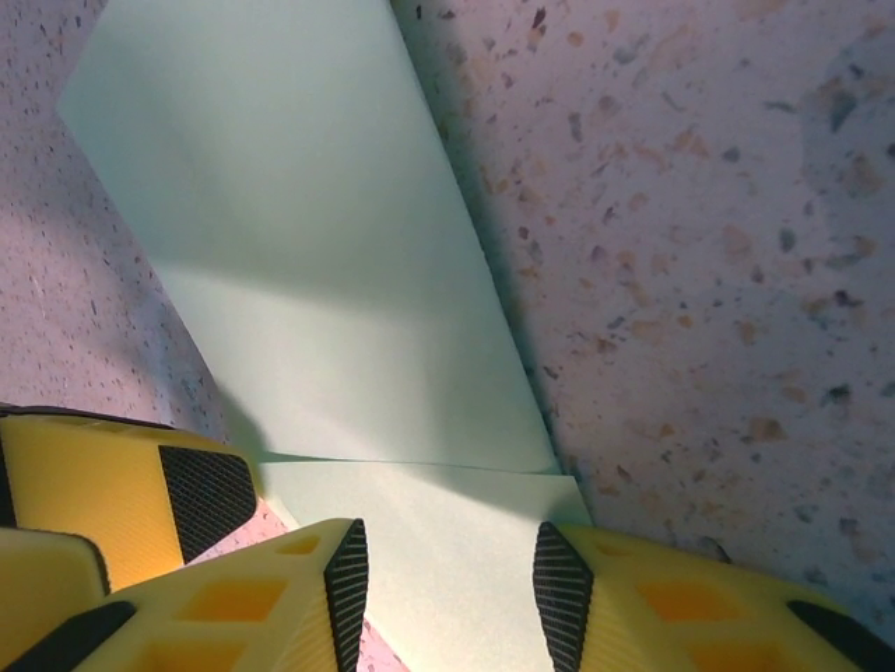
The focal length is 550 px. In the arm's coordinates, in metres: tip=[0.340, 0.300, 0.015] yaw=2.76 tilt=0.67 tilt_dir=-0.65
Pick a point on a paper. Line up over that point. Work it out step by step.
Paper: at (452, 532)
Spot straight below the gripper: (484, 522)
Offset right in the picture ≈ -0.008 m
Offset up in the picture ≈ -0.005 m
Picture right, in the arm's axes = (cos(yaw), sin(yaw)) = (cos(2.76), sin(2.76)) = (-0.928, 0.372)
Picture up, in the arm's axes = (-sin(yaw), cos(yaw)) = (-0.372, -0.928)
Move = offset right × picture right + offset up × picture up = -0.008 × (-0.928, 0.372) + (-0.005) × (-0.372, -0.928) = (0.009, 0.002) m
New position = tip + move = (0.340, 0.300) + (0.009, 0.002) = (0.349, 0.302) m
Length of the move = √(0.009² + 0.002²) = 0.009 m
Already lined up (within 0.02 m)? 0.009 < 0.02, so yes
